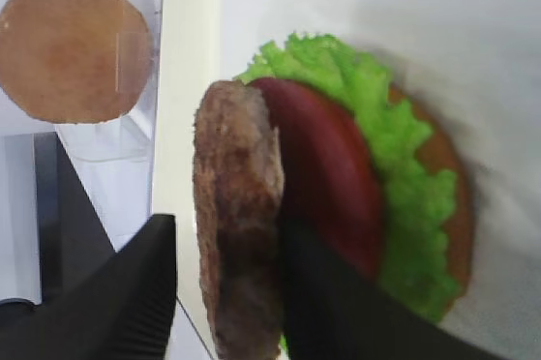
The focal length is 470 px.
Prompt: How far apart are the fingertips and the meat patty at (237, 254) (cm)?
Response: 0.8 cm

